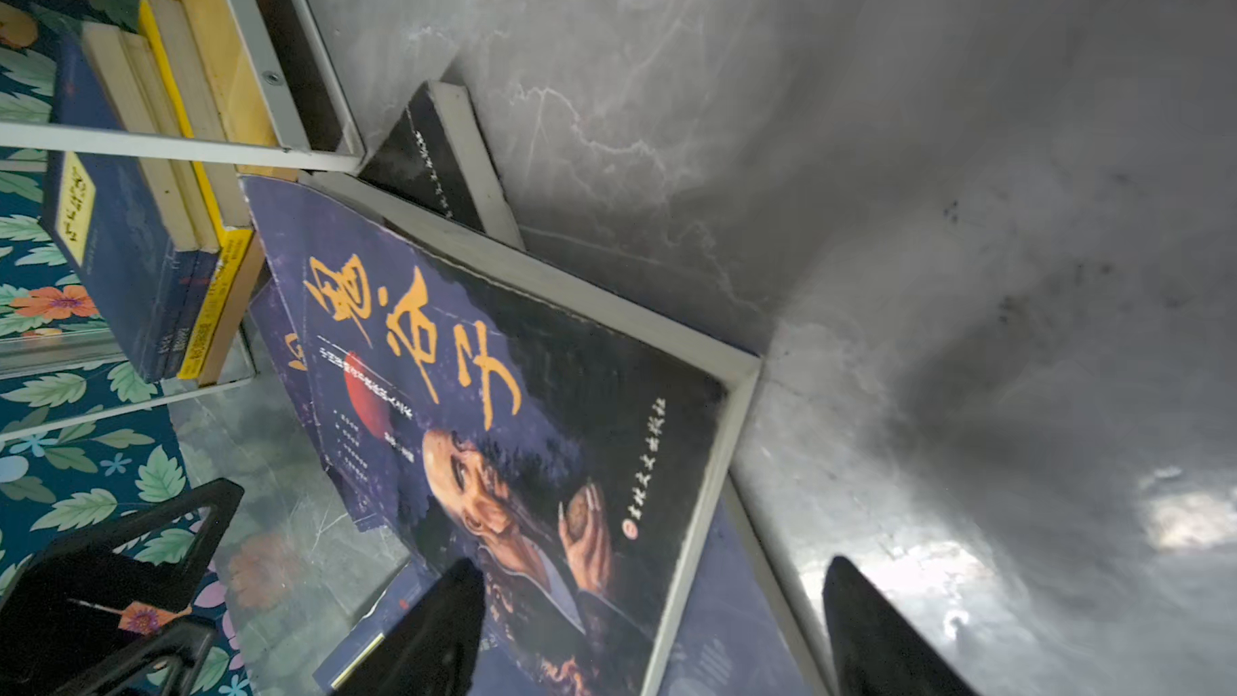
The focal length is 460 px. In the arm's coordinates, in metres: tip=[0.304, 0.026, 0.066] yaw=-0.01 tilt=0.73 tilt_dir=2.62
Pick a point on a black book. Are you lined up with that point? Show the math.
Black book: pixel (431, 152)
Spot straight below the gripper: (699, 526)
Gap right in the picture ≈ -0.116 m
Gap up in the picture ≈ 0.097 m
Picture right, in the arm's axes = (cos(yaw), sin(yaw)) = (cos(-0.01), sin(-0.01)) = (1.000, -0.010)
Picture up, in the arm's axes = (-sin(yaw), cos(yaw)) = (0.010, 1.000)
Move = gap right × picture right + gap up × picture up = -0.116 × (1.000, -0.010) + 0.097 × (0.010, 1.000) = (-0.115, 0.098) m
New position = tip + move = (0.304, 0.026) + (-0.115, 0.098) = (0.189, 0.124) m
Length of the move = √((-0.115)² + 0.098²) = 0.151 m
Lined up (within 0.02 m)? 0.151 ≥ 0.02, so no
